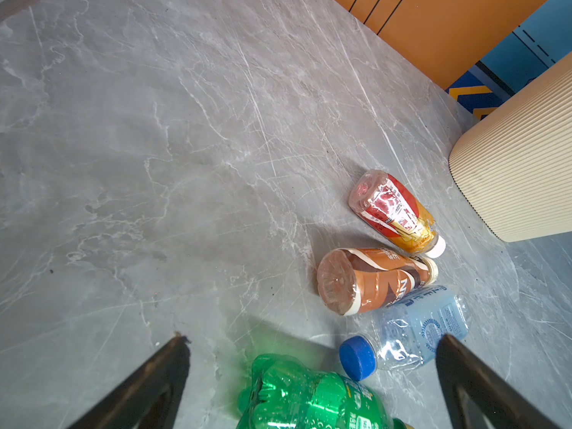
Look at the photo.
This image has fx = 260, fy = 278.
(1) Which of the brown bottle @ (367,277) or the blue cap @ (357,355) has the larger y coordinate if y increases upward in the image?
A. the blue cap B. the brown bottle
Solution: B. the brown bottle
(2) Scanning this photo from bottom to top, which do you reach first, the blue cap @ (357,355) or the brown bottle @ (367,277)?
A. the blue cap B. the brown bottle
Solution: A. the blue cap
